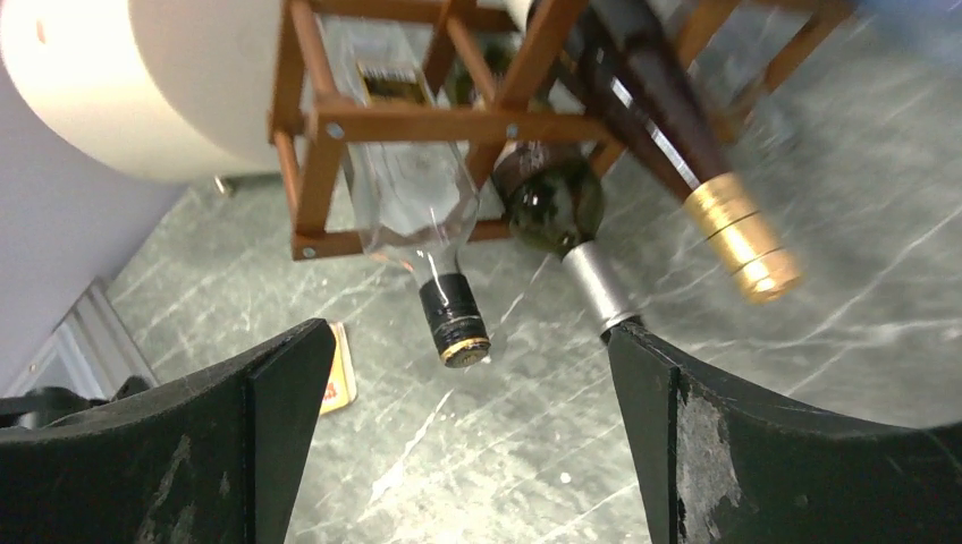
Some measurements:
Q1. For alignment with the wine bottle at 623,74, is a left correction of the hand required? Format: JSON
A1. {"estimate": false}

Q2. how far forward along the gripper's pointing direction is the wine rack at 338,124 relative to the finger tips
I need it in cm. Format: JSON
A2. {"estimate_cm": 13.5}

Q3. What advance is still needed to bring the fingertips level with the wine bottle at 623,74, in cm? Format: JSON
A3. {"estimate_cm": 17.7}

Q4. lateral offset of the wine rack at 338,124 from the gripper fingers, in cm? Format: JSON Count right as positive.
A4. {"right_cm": -7.2}

